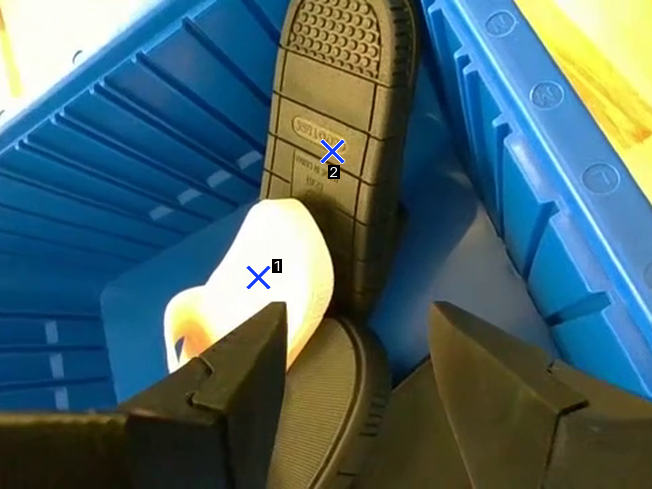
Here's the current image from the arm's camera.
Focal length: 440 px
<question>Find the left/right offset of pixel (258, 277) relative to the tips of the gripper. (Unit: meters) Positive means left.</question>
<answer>+0.05</answer>
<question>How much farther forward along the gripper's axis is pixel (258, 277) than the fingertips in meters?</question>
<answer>0.15</answer>
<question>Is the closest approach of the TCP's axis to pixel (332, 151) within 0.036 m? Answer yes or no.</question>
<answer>Yes</answer>
